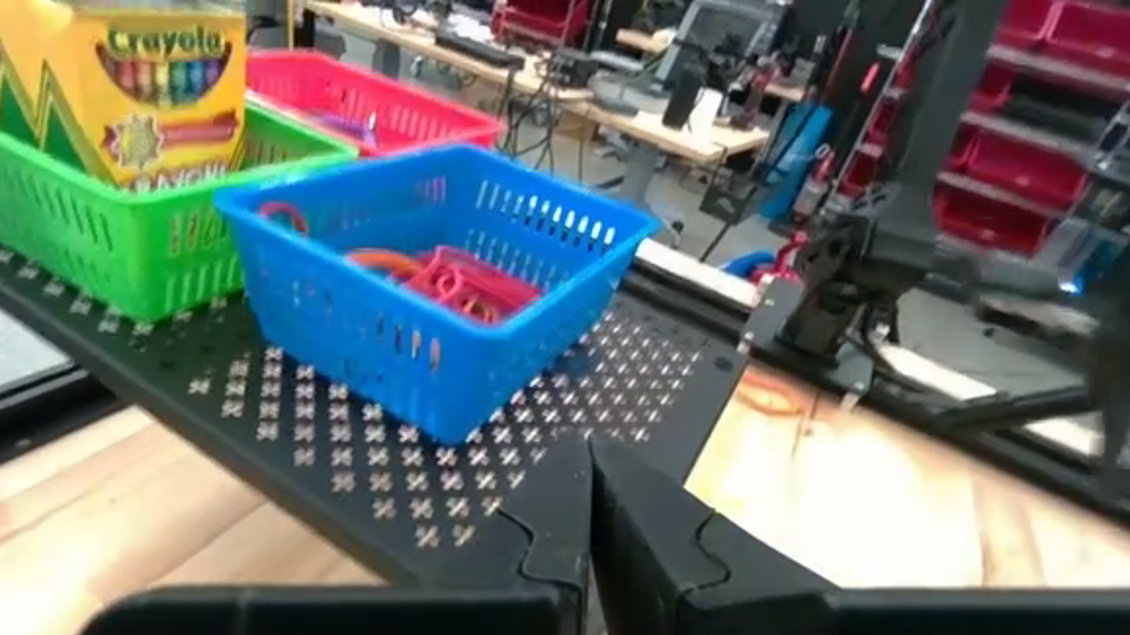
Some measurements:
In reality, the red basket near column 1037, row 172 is 9 inches wide.
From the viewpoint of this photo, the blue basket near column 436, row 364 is 8 inches away.
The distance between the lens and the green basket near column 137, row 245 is 8 inches.
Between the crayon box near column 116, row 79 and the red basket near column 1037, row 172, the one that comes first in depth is the crayon box.
